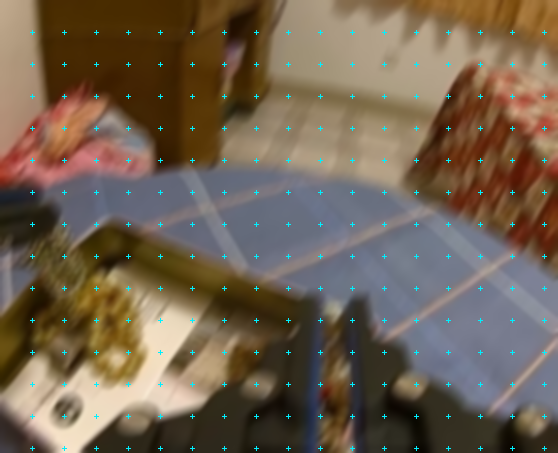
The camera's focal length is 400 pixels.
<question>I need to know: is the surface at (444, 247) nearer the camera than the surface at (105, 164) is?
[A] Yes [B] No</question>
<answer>[A]</answer>
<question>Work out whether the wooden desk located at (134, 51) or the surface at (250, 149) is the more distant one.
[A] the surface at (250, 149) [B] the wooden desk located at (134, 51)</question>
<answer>[A]</answer>
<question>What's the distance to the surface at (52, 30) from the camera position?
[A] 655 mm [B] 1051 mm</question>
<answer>[B]</answer>
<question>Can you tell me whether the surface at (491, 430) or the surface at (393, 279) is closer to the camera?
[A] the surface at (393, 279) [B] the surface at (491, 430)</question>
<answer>[B]</answer>
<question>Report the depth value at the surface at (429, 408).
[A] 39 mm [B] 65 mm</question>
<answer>[B]</answer>
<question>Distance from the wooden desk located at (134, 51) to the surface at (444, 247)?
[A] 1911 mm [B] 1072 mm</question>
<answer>[B]</answer>
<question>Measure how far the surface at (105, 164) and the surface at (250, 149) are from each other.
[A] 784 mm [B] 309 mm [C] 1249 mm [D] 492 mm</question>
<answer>[A]</answer>
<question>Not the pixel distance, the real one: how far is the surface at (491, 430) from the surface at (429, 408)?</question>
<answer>14 mm</answer>
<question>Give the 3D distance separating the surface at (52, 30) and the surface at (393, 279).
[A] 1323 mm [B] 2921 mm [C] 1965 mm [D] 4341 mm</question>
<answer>[A]</answer>
